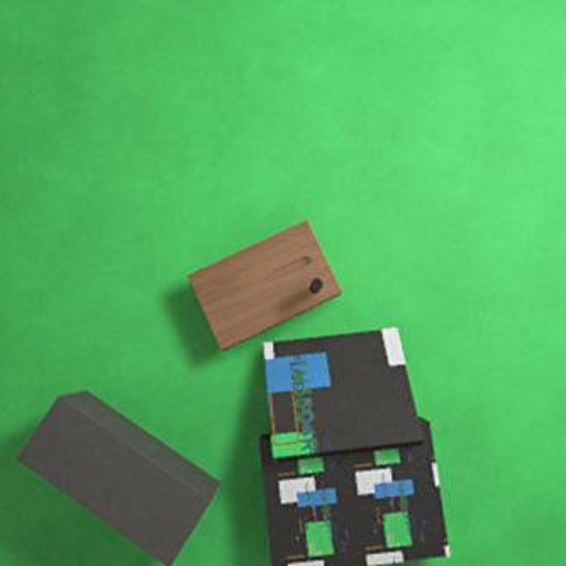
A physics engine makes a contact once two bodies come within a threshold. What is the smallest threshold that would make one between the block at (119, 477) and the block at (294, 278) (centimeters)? 7.9
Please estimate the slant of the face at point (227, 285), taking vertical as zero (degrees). 90
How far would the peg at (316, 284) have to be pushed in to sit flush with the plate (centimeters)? 2.9
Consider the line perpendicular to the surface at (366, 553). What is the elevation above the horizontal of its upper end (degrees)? 90
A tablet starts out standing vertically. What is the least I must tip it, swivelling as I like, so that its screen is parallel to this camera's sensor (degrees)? 84
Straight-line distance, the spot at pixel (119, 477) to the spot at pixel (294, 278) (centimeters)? 17.4
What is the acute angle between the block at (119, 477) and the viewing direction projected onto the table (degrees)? 54
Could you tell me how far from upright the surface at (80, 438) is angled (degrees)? 90
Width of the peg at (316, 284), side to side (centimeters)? 0.8
